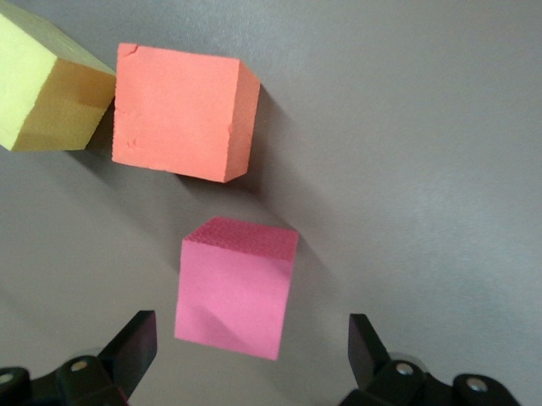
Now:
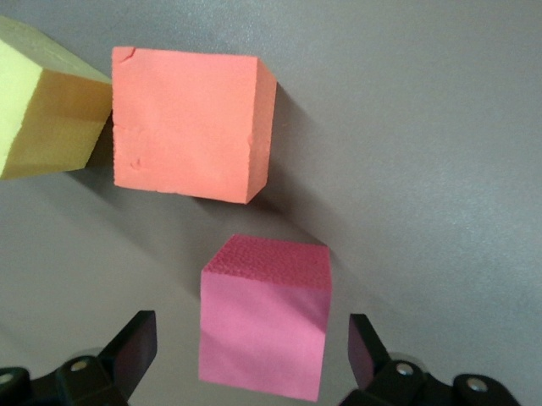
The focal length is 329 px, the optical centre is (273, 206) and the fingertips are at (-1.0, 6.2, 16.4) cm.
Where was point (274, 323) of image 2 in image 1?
[242, 288]
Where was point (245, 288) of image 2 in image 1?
[219, 256]
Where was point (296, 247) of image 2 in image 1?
[269, 229]
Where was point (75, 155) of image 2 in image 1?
[78, 136]
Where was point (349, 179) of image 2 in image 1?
[319, 172]
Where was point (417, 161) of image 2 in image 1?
[379, 160]
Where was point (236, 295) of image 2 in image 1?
[211, 262]
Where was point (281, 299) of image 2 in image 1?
[249, 268]
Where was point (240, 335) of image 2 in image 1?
[212, 298]
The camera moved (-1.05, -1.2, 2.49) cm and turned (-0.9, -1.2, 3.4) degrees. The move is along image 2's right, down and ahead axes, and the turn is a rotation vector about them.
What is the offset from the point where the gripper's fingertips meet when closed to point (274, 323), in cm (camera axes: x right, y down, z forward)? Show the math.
Same point in image 1: (242, 288)
Lens distortion: small
Corrected for the turn = (242, 288) rotated by (0.9, 1.2, -3.4) degrees = (254, 284)
Disparity in y = 284 − 323 = -39 px
Pixels from centre = 284 − 206 = 78 px
Depth = (focal length × move down − pixels from centre × move ahead) ÷ disparity = (329 × (-1.2) − 78 × 2.49) ÷ (-39) = (-394.8 − 194.22) ÷ (-39) = -589.02 ÷ (-39) = 15.1 cm
Right of the camera = (x − centre x) × depth ÷ focal length = (274 − 273) × 15.1 ÷ 329 = 0.0 cm
Down from the camera = (y − centre y) × depth ÷ focal length = (323 − 206) × 15.1 ÷ 329 = 5.4 cm
Offset = (right, down, depth) − fingertips = (0.0, 5.4, 15.1) − (-1.0, 6.2, 16.4) = (1.0, -0.8, -1.3) cm
Would closing now pinch that exact spot? yes
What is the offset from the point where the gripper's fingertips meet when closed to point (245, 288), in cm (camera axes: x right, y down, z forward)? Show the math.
Same point in image 1: (219, 256)
Lens distortion: small
Corrected for the turn = (219, 256) rotated by (0.9, 1.2, -3.4) degrees = (229, 253)
Disparity in y = 253 − 288 = -35 px
Pixels from centre = 253 − 206 = 47 px
Depth = (focal length × move down − pixels from centre × move ahead) ÷ disparity = (329 × (-1.2) − 47 × 2.49) ÷ (-35) = (-394.8 − 117.03) ÷ (-35) = -511.83 ÷ (-35) = 14.6 cm
Right of the camera = (x − centre x) × depth ÷ focal length = (245 − 273) × 14.6 ÷ 329 = -1.2 cm
Down from the camera = (y − centre y) × depth ÷ focal length = (288 − 206) × 14.6 ÷ 329 = 3.6 cm
Offset = (right, down, depth) − fingertips = (-1.2, 3.6, 14.6) − (-1.0, 6.2, 16.4) = (-0.2, -2.6, -1.8) cm
Would closing now pinch that exact spot? no
